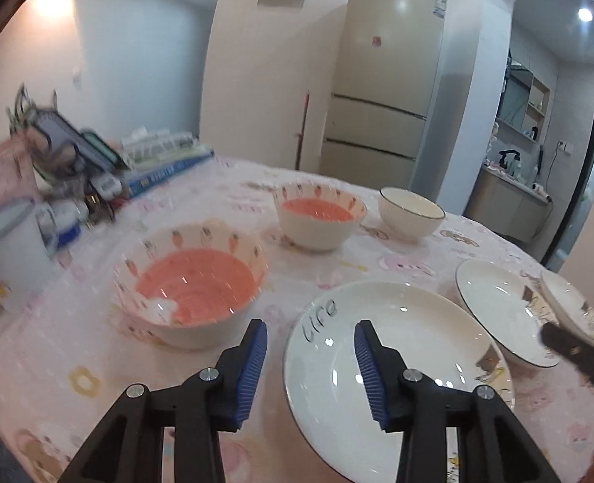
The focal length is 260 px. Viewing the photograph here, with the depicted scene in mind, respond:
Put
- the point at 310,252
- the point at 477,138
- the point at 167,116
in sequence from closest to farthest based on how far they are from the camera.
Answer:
1. the point at 310,252
2. the point at 477,138
3. the point at 167,116

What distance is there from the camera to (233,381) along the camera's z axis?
73mm

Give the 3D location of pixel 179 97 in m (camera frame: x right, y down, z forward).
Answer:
(-1.655, -2.046, 2.909)

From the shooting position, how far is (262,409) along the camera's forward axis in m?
0.149

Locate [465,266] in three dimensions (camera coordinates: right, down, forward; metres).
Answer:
(0.233, 0.031, 0.297)

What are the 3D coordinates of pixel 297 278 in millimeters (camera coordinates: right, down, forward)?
(1, 40, 278)

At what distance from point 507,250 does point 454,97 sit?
1310mm

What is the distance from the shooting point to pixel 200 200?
410 millimetres

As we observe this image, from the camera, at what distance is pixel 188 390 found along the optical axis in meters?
0.066

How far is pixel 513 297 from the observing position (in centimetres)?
28.3

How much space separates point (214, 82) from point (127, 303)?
190.1cm

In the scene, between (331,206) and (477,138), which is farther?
(477,138)

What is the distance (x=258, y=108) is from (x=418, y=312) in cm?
175.7

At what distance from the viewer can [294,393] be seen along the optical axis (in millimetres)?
143

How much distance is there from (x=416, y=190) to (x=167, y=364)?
191.3cm

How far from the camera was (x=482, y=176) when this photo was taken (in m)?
1.348

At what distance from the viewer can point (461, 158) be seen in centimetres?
125.6

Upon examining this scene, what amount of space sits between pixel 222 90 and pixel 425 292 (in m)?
1.885

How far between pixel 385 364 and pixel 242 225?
0.310 metres

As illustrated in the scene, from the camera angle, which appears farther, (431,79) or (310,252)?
(431,79)

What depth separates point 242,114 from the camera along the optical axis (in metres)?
1.649

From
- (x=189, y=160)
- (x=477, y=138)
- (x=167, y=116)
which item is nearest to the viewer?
(x=189, y=160)

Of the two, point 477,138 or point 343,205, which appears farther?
point 477,138
